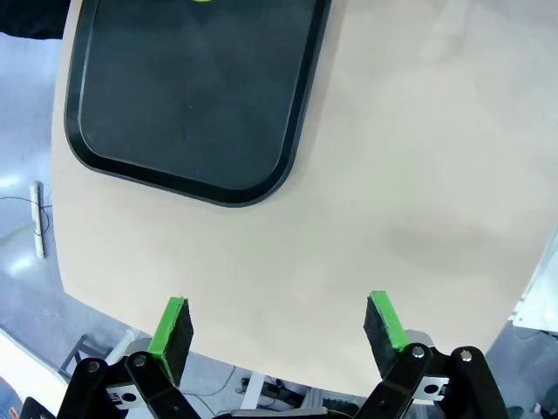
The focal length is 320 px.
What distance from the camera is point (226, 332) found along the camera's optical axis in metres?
0.360

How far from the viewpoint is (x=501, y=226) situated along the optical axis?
26.4 cm

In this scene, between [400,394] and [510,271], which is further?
[510,271]

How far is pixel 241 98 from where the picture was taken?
0.266m

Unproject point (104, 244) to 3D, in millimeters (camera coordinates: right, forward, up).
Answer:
(-217, 352, -37)

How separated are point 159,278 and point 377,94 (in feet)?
1.001

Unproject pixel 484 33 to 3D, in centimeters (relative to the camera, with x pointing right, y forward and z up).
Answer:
(18.7, 20.9, 16.5)

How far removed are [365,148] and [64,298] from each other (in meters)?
2.142

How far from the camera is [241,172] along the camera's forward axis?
28.9cm

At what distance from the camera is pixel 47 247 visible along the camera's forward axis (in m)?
1.568

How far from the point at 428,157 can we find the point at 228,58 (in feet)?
0.652

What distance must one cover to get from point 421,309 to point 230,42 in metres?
0.327

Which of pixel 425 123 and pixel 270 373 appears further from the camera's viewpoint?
pixel 270 373

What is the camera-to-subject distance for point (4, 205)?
5.071 feet

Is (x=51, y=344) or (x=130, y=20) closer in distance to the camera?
(x=130, y=20)

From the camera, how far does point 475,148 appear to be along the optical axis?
247 millimetres

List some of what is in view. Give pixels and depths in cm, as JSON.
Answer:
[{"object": "table", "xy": [411, 175], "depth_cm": 26.6}, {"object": "tray", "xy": [193, 96], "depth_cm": 27.2}]

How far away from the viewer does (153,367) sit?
0.093 m
